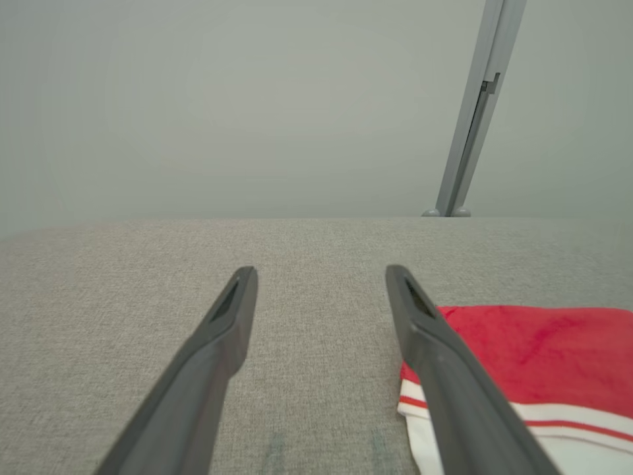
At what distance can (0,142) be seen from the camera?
56.9 centimetres

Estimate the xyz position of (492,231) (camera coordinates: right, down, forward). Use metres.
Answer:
(0.193, -0.006, 0.346)

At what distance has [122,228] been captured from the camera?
0.35 metres

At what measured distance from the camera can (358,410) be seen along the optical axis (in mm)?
163

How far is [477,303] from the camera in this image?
0.772 feet

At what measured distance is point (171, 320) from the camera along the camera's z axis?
0.22 meters

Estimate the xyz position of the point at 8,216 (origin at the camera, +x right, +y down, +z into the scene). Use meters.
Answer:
(-0.613, -0.042, 0.643)

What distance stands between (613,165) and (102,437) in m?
0.93

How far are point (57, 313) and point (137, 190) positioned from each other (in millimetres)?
456

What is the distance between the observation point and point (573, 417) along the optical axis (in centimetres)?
13.7

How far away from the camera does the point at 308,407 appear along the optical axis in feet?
0.54

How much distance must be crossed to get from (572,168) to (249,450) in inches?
31.49

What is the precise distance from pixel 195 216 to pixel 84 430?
21.32 inches

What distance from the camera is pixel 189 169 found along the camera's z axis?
24.19 inches

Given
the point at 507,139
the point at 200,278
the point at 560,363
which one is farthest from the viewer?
the point at 507,139

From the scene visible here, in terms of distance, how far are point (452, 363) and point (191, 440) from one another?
5.5 cm

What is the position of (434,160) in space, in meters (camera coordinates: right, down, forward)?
(0.233, -0.150, 0.630)

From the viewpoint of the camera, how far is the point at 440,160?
2.071ft

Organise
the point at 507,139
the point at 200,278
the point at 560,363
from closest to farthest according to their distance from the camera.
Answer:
the point at 560,363 < the point at 200,278 < the point at 507,139

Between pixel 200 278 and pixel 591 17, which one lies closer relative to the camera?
pixel 200 278

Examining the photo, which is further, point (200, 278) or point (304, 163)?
point (304, 163)

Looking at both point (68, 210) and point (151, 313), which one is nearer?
point (151, 313)

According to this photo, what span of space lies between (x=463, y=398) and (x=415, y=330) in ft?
0.07
